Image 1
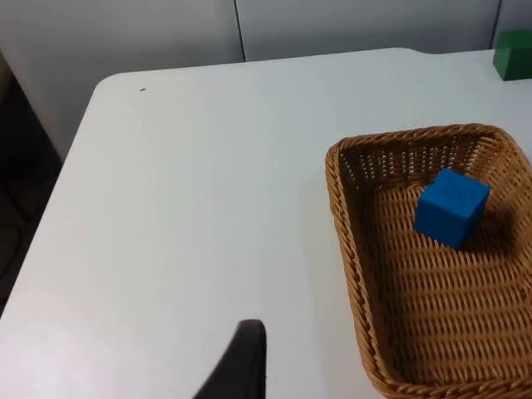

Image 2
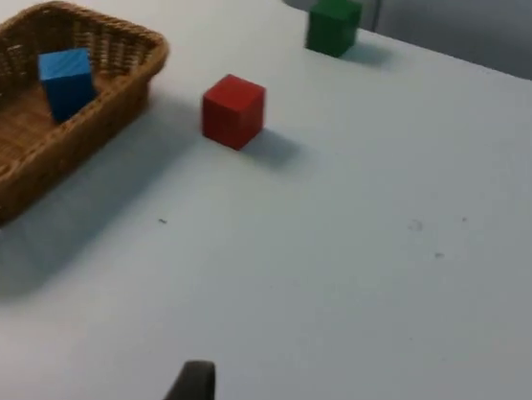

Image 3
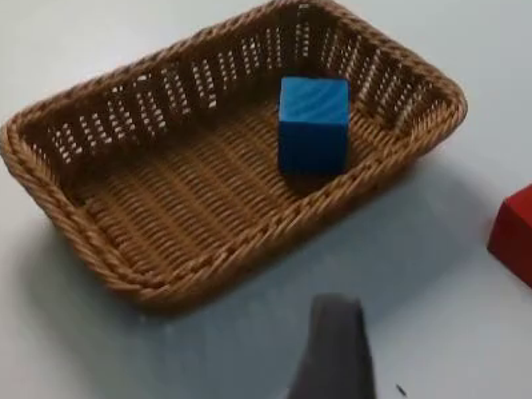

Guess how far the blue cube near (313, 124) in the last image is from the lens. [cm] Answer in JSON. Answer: {"value_cm": 57.1}
